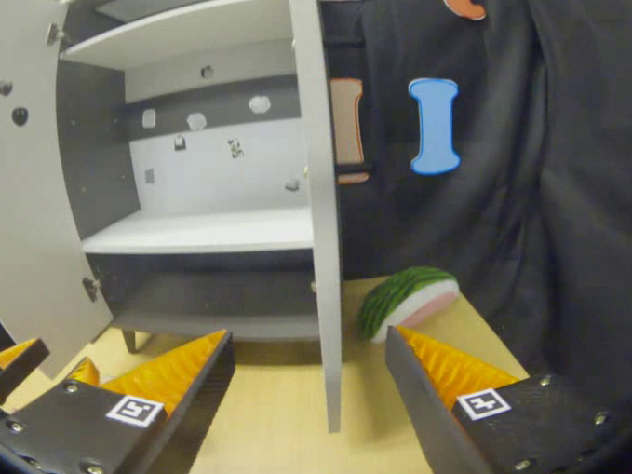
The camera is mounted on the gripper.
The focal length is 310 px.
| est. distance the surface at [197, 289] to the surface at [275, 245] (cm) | 37.5 |
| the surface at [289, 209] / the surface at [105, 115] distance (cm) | 50.7 |
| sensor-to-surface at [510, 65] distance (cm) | 58.6 |
